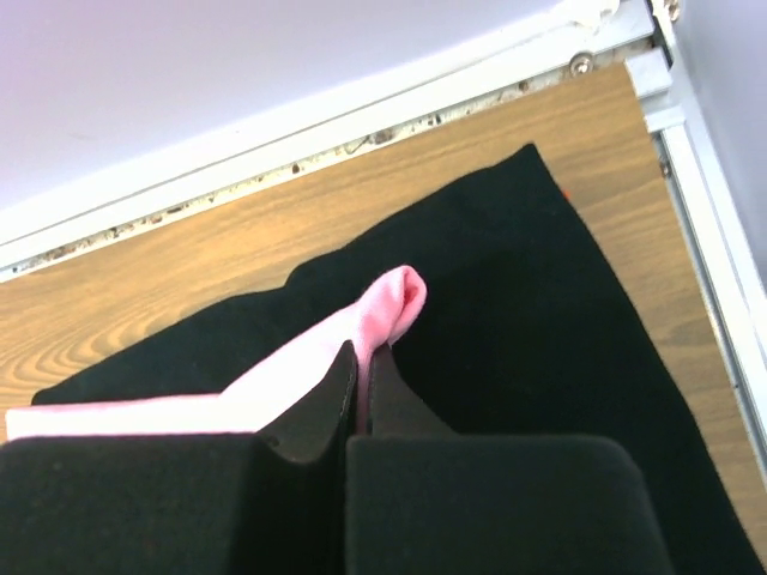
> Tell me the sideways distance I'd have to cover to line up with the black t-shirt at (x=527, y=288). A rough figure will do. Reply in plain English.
Roughly 58 mm right for the black t-shirt at (x=527, y=288).
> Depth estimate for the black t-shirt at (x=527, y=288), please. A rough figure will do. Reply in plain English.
That's 177 mm.
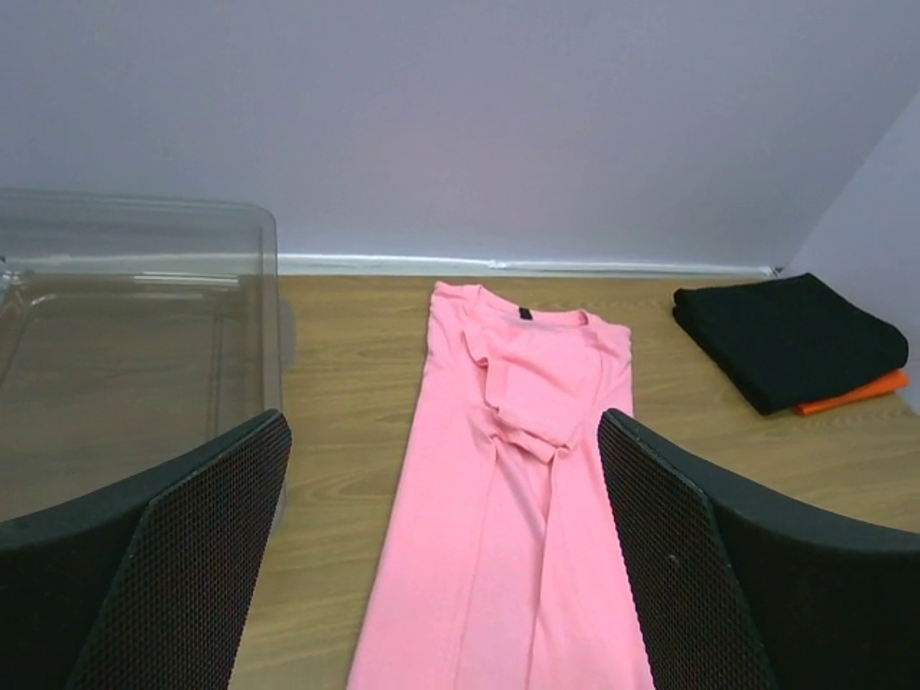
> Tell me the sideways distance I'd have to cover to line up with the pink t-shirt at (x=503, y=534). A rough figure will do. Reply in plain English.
Roughly 42 mm right for the pink t-shirt at (x=503, y=534).
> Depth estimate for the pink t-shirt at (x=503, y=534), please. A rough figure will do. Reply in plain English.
That's 507 mm.
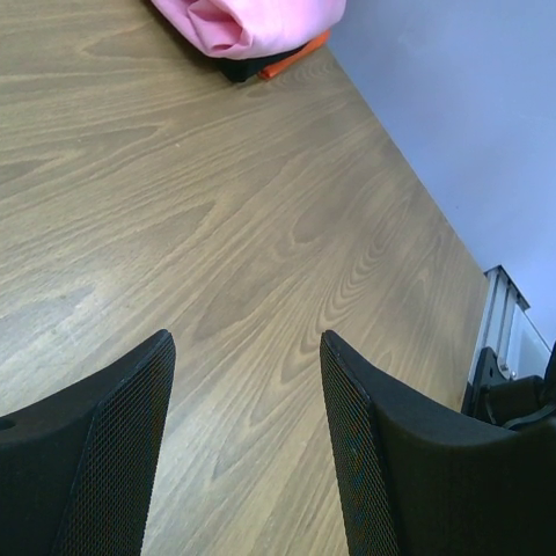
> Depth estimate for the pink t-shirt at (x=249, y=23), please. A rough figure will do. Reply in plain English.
That's 390 mm.
